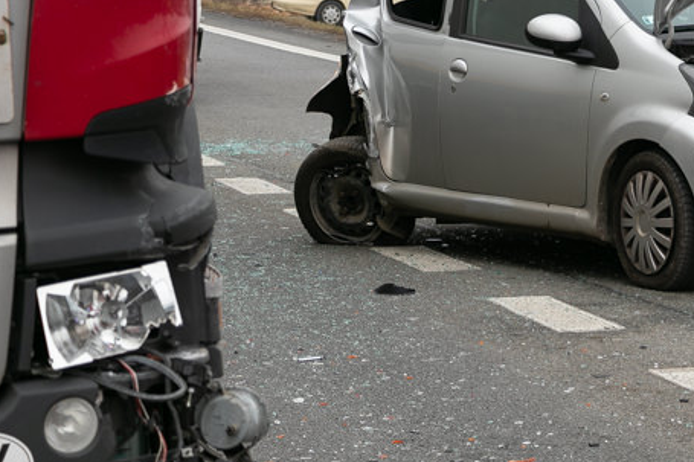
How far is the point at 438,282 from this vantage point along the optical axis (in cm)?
918

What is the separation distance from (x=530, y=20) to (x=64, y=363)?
19.9 feet

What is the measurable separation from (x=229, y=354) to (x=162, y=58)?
13.2 ft

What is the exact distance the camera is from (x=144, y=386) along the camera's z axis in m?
3.58

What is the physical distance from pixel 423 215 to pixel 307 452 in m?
4.05

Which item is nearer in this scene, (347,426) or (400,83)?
(347,426)

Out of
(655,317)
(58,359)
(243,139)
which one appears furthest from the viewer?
(243,139)

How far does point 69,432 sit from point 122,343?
0.61 feet

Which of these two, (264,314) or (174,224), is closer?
(174,224)

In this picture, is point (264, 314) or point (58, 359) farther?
point (264, 314)

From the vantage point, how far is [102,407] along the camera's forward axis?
140 inches

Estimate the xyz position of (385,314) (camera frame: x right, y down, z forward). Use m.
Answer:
(0.16, 0.36, 8.37)

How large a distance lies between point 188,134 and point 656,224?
4.96m

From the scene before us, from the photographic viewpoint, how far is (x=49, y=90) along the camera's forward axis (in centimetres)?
353

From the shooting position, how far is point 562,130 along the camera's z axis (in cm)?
906

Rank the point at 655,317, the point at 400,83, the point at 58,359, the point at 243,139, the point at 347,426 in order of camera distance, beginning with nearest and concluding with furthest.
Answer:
the point at 58,359 → the point at 347,426 → the point at 655,317 → the point at 400,83 → the point at 243,139

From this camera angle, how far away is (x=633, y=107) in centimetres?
870

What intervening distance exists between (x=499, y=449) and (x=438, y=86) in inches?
153

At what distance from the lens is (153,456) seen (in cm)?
364

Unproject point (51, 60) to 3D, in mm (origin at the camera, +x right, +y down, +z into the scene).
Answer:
(-534, -309, 3525)

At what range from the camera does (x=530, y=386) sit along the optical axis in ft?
22.6

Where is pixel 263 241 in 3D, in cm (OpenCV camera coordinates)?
(-45, 6, 1058)

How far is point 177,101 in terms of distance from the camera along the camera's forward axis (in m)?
3.66
